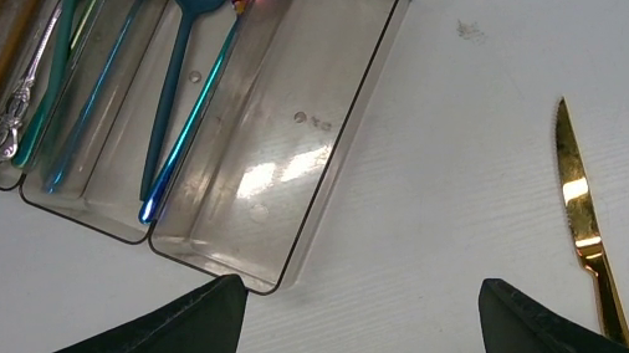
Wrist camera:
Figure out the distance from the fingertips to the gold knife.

234 mm.

